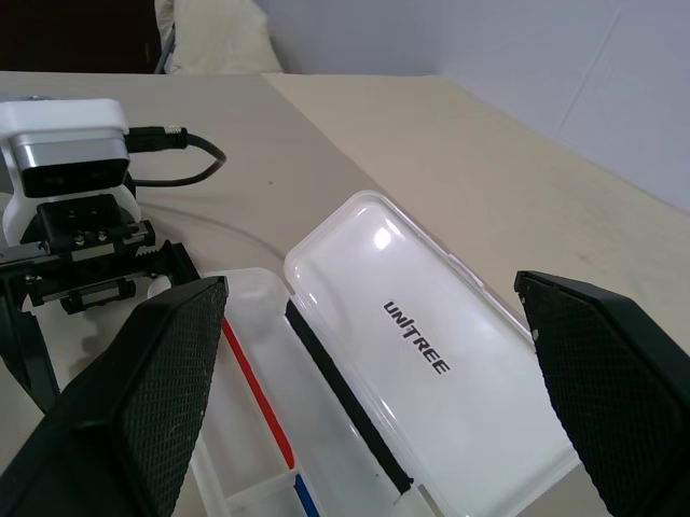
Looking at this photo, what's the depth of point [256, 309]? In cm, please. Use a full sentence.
The estimated depth of point [256, 309] from the camera is 31.1 centimetres.
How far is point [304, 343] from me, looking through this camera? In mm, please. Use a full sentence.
Along the camera's viewing axis, point [304, 343] is 286 millimetres out.
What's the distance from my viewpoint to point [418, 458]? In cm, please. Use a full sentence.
Measured from the camera, point [418, 458] is 22.3 centimetres away.
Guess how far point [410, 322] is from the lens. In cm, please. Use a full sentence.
In this image, the depth of point [410, 322] is roughly 24.7 centimetres.
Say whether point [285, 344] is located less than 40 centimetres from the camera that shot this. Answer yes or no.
yes
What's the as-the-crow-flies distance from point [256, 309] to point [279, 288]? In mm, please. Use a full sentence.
The 3D distance between point [256, 309] and point [279, 288] comes to 30 millimetres.
